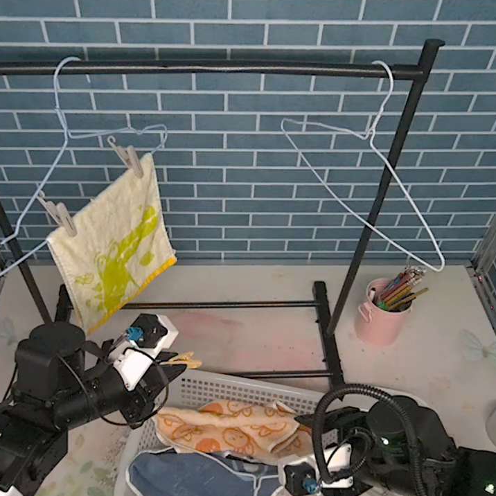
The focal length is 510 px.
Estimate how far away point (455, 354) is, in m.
1.084
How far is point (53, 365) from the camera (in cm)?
51.3
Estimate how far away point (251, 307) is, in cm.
112.1
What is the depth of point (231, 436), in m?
0.863
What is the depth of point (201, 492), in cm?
83.0
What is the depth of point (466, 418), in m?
0.982
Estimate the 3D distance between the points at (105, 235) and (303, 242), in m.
0.563
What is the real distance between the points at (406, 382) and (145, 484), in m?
0.557
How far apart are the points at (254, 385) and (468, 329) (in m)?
0.537
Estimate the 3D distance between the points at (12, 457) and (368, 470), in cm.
39.6
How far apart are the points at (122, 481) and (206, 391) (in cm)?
22.1
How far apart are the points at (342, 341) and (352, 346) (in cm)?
3.2
